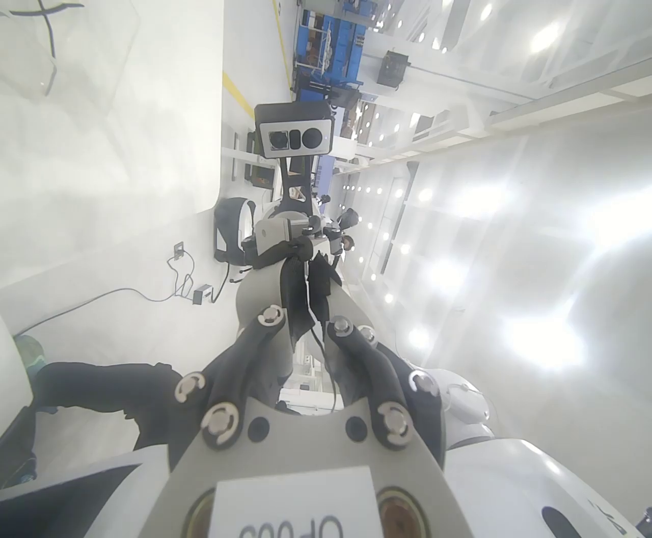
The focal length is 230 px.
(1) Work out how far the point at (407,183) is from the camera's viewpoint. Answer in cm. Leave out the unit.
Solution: 606.9
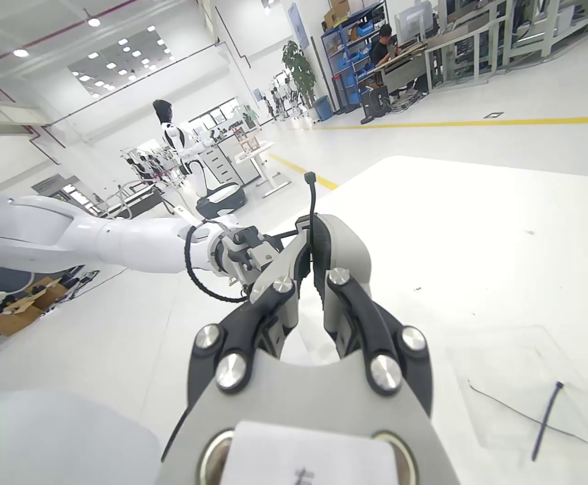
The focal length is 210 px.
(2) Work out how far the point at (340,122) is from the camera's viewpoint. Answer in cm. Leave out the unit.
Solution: 437.4
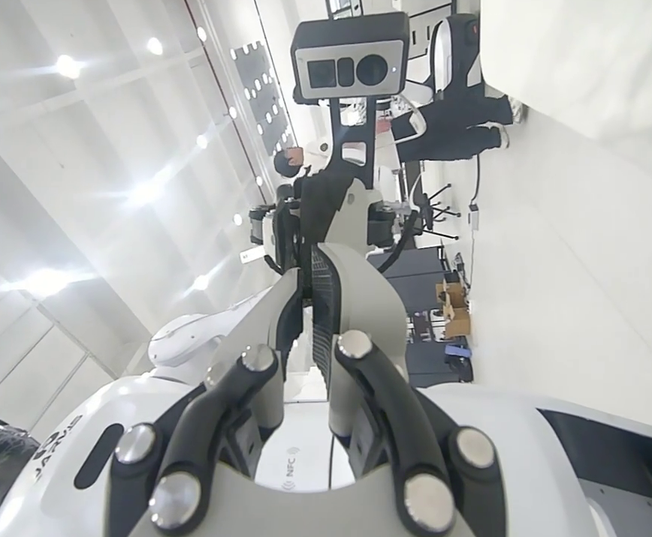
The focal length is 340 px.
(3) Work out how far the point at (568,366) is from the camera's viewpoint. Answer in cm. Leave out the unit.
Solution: 198.7
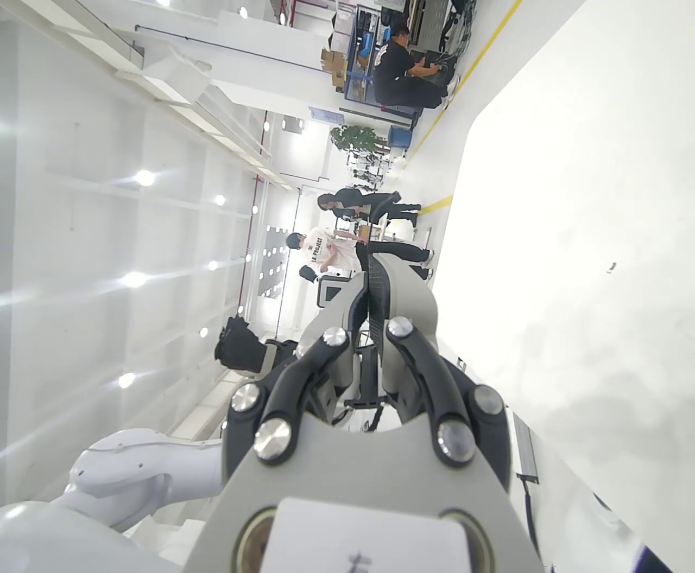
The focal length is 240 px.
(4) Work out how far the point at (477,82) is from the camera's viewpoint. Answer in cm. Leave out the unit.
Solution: 240.0
